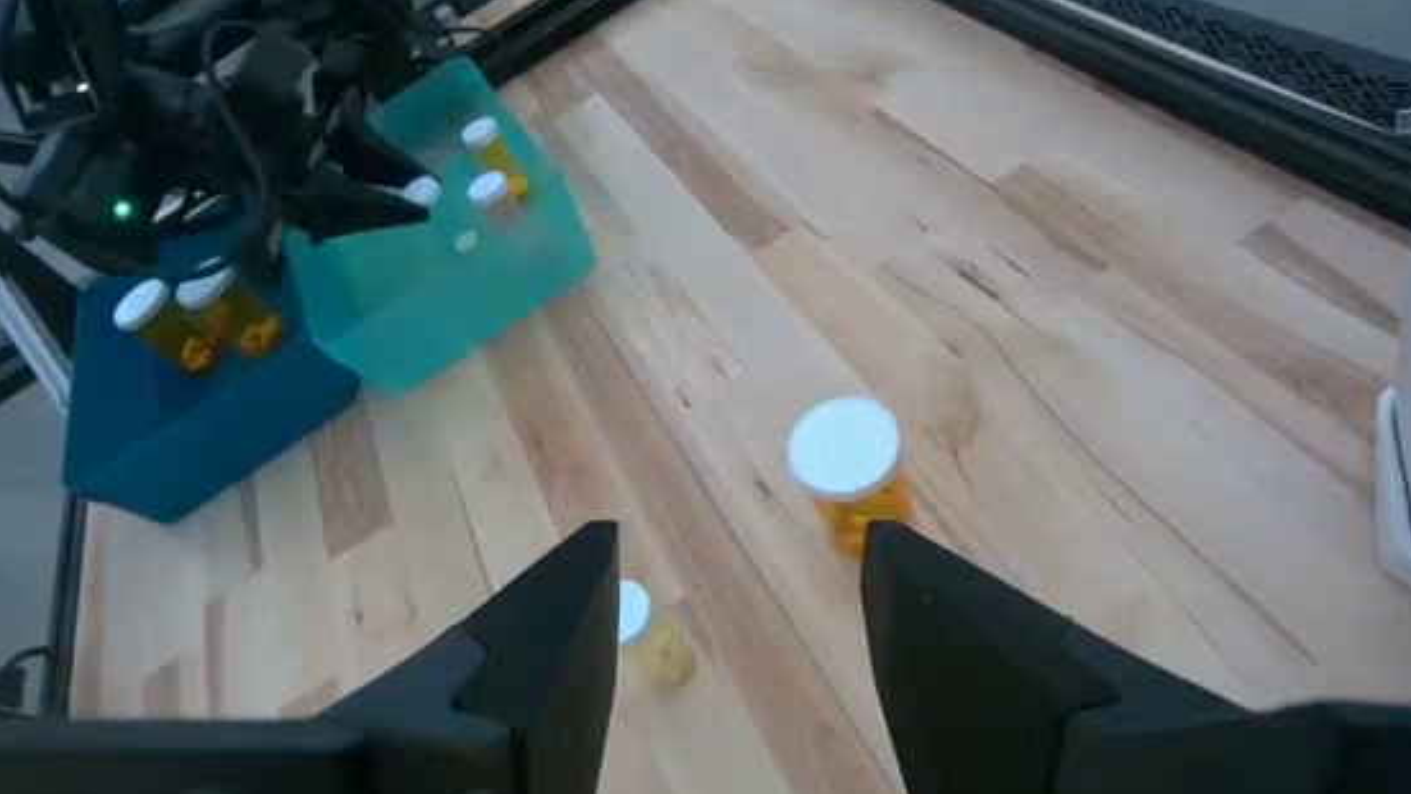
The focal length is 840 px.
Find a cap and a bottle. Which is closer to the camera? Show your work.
Cap: pixel (846, 434), depth ≈ 33.7 cm
Bottle: pixel (152, 318), depth ≈ 61.7 cm
Comparison: 33.7 < 61.7
Closer to the camera: cap
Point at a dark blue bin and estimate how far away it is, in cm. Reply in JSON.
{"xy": [170, 431], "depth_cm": 51.0}
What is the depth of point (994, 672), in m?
0.071
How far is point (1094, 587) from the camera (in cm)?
33.2
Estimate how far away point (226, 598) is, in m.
0.502
